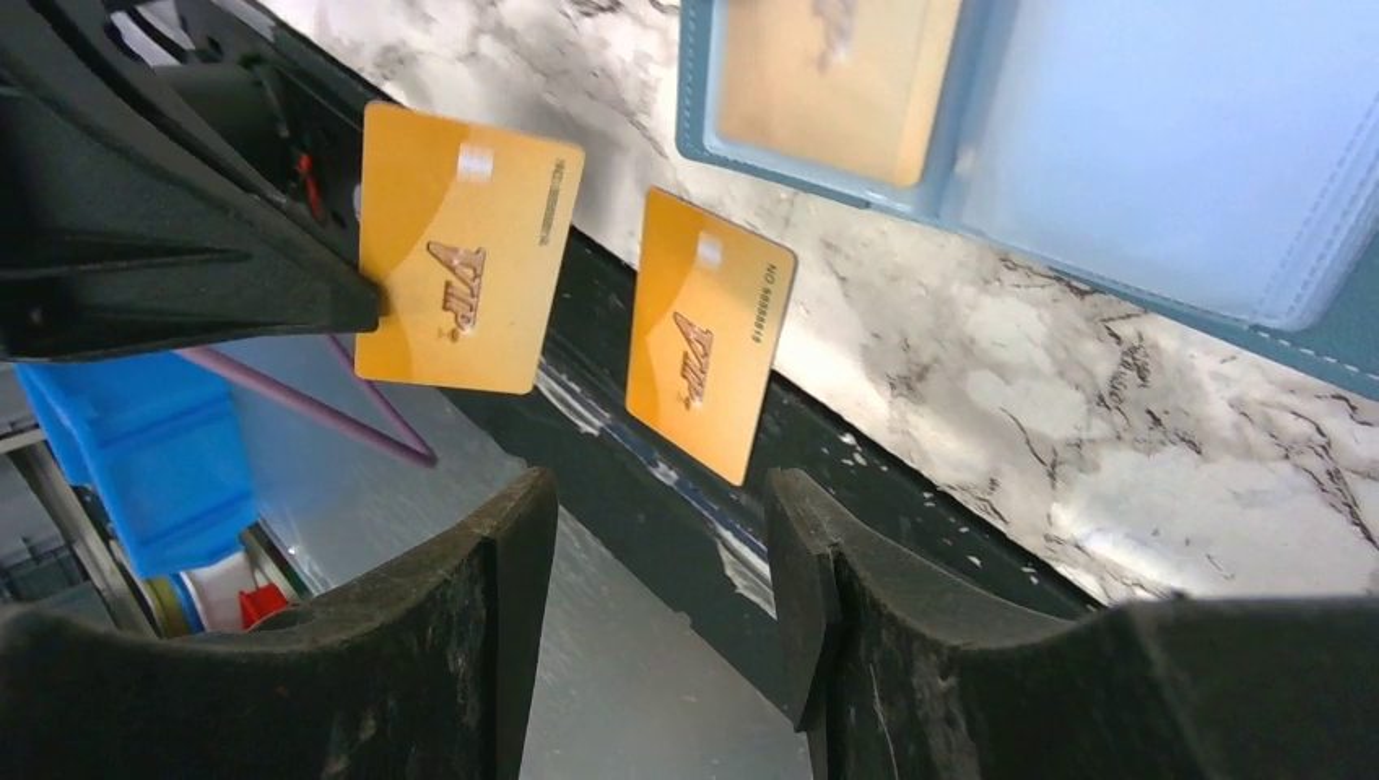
**Can the hand, opened 0.03 metres, get around the gold VIP card located at <472, 186>? Format: JSON**
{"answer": false}

**Compute the depth of the gold VIP card located at <472, 186> in camera coordinates. (Unit: metres) Format: JSON**
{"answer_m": 0.177}

